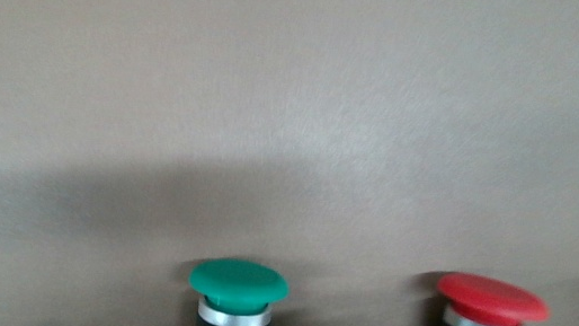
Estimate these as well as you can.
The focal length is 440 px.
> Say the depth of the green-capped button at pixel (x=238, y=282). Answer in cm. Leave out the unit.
16.5
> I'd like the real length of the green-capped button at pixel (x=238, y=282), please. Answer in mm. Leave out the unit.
36
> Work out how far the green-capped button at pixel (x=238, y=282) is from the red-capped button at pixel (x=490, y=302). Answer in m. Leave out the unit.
0.093
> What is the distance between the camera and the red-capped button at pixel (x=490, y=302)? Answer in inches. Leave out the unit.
6.3
